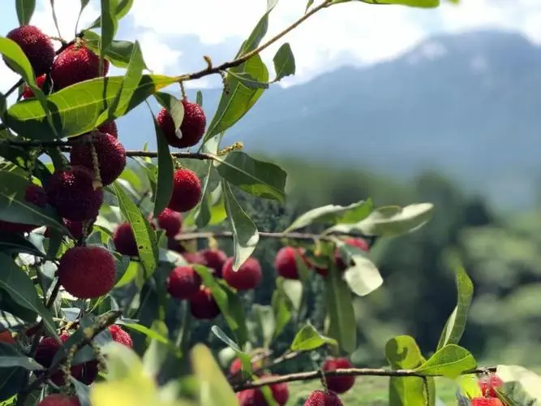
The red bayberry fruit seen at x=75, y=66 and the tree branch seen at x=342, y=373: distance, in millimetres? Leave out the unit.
237
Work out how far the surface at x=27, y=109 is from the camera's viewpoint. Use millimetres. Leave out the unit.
496
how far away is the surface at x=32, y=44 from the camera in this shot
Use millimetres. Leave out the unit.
526
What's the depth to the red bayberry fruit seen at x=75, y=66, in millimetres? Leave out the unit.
520
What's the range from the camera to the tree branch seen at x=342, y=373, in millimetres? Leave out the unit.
628
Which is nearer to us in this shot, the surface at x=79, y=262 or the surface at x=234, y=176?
surface at x=79, y=262
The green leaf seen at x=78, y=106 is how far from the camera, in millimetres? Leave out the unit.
491
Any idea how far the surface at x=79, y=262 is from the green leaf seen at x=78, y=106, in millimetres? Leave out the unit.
71
